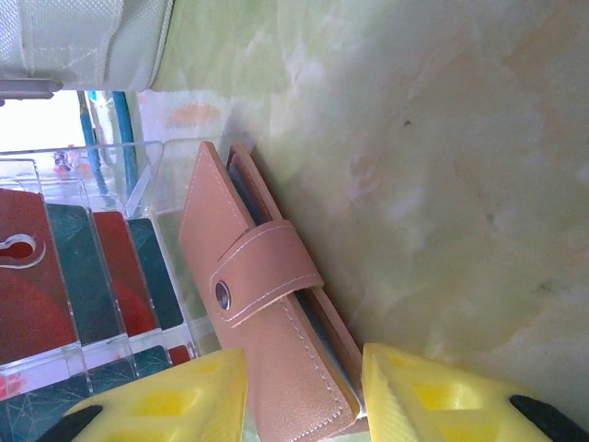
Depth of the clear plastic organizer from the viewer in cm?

19.8 cm

